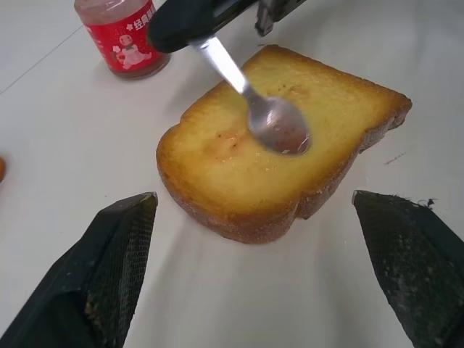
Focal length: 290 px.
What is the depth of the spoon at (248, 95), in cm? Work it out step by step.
True span ≈ 8.4 cm
Edges: (194, 41), (304, 151)
Span in the image = √((304 - 194)² + (151 - 41)²) = 156 px
Distance from the camera = focal length × true span / span in the image = 290 × 8.4 / 156 = 15.6 cm
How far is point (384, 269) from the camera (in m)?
0.08
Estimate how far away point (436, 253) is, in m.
0.06
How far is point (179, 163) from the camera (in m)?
0.16
